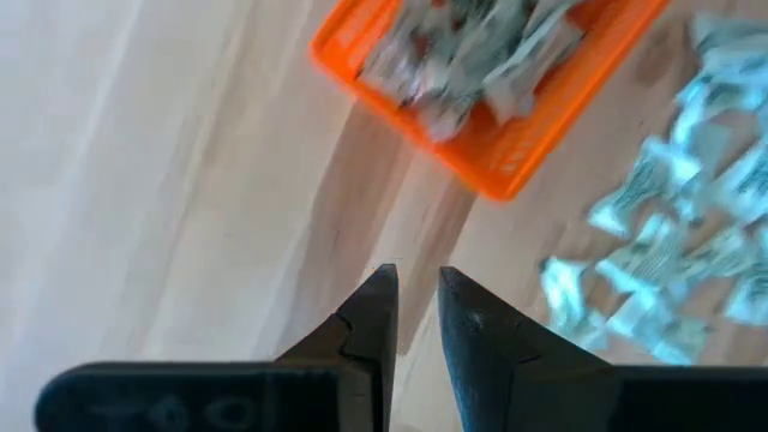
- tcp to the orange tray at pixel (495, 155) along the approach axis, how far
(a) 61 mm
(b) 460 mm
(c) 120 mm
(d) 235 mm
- c
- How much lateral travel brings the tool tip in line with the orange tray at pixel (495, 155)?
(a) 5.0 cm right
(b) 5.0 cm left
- a
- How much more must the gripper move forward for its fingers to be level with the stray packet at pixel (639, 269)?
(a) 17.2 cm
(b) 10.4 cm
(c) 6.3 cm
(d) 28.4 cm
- b
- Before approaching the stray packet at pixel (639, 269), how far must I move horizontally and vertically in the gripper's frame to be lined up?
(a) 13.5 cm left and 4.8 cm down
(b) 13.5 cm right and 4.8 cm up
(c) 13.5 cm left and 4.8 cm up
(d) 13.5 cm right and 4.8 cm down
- d
